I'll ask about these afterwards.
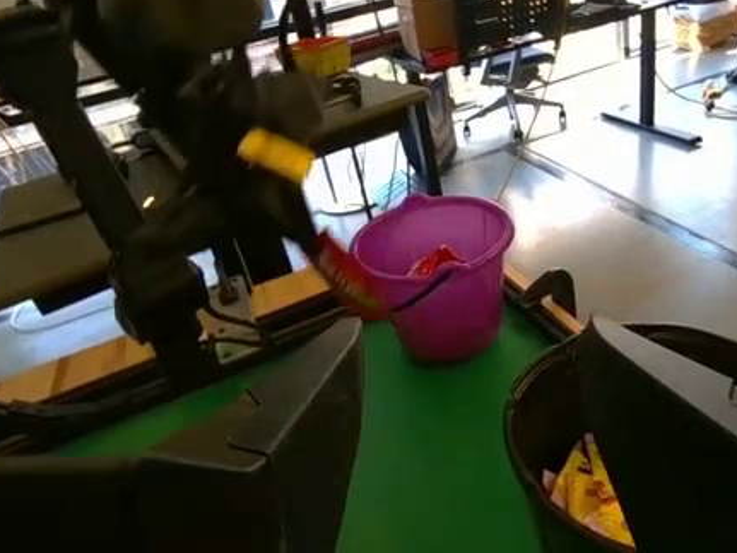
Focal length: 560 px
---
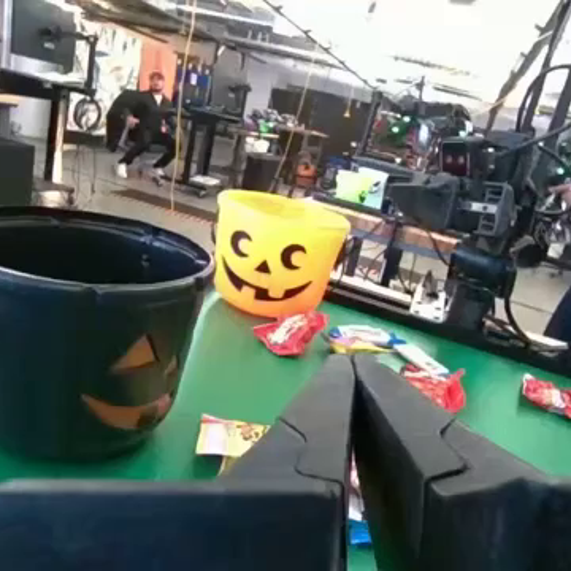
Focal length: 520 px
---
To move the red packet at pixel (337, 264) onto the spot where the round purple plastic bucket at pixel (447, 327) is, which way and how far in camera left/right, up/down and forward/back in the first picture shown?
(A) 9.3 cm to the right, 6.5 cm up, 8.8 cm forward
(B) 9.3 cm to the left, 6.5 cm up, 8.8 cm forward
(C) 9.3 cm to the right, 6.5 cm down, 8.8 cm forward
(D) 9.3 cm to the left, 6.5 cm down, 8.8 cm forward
(C)
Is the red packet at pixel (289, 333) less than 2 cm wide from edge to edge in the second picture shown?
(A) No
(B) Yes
(A)
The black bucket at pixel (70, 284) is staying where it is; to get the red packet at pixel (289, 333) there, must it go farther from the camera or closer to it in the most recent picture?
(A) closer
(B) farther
(A)
